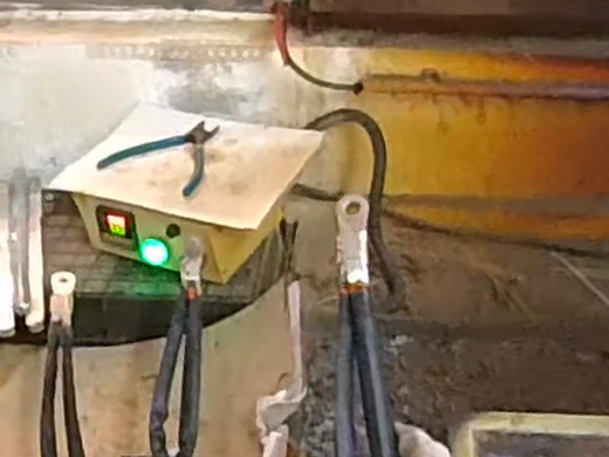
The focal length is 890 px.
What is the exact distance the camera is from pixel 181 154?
1021mm

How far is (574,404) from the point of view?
0.877m

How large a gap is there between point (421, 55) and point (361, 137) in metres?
0.133

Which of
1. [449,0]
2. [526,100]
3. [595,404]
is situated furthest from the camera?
[526,100]

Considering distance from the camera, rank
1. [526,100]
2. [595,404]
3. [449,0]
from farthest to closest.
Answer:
[526,100] → [449,0] → [595,404]

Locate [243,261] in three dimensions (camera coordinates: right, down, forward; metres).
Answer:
(-0.067, 0.036, 0.984)

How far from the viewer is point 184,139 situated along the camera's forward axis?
1.044 metres

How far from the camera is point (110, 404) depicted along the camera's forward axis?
91.6 centimetres

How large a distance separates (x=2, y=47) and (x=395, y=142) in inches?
19.10

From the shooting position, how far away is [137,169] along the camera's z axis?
100.4cm

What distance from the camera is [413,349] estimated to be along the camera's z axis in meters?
0.938

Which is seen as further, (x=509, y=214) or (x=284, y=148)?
(x=509, y=214)

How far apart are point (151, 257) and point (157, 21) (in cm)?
32.1

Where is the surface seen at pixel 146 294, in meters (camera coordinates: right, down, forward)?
(-0.172, 0.072, 0.973)

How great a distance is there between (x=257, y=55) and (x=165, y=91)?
0.123 metres

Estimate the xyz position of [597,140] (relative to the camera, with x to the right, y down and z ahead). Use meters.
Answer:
(0.356, -0.107, 1.080)

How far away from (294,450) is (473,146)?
0.483 m

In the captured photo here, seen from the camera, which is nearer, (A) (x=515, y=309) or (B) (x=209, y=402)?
(B) (x=209, y=402)

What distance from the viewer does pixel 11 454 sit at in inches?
33.98

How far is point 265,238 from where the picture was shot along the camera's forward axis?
3.412 feet

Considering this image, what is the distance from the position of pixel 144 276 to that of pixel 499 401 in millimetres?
411

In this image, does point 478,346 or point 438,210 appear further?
point 438,210

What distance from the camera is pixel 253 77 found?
3.576ft
